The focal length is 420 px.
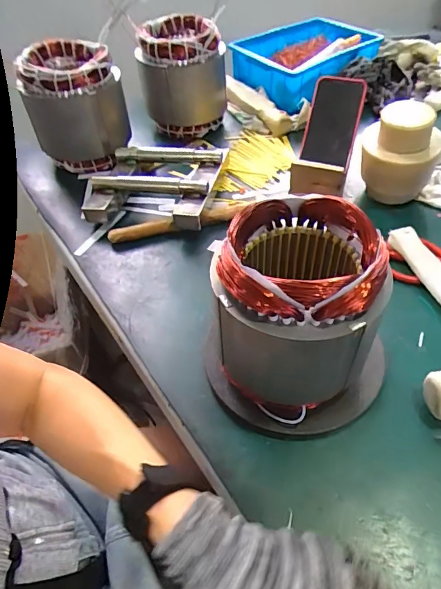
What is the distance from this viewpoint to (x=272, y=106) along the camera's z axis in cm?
79.5

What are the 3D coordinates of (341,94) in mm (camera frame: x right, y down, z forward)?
(198, -325, 693)

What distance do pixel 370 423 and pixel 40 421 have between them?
30.8 cm

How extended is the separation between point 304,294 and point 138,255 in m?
0.342

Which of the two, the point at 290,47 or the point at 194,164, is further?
the point at 290,47

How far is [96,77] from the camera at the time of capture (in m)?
0.639

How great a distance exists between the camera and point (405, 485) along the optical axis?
383 millimetres

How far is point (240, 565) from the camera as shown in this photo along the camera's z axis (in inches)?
10.22

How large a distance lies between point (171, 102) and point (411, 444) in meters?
0.639

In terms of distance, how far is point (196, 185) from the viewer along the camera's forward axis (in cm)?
60.4

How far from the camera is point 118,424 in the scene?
356mm

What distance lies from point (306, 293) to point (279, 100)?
65.5 centimetres

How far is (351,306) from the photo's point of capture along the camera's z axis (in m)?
0.322

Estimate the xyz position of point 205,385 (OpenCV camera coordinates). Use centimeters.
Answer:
(-1.6, 9.9, 45.6)

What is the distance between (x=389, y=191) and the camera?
2.056ft

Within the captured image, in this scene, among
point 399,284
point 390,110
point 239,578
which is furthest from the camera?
point 390,110

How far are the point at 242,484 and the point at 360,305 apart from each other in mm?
206

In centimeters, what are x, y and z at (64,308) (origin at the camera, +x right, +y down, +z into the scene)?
(-34.7, 3.2, 95.8)

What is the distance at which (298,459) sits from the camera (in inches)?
15.96

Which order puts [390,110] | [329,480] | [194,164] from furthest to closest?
[194,164]
[390,110]
[329,480]

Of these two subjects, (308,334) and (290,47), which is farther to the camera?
(290,47)

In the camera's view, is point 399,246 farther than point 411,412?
Yes

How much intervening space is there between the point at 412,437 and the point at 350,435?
0.061 meters
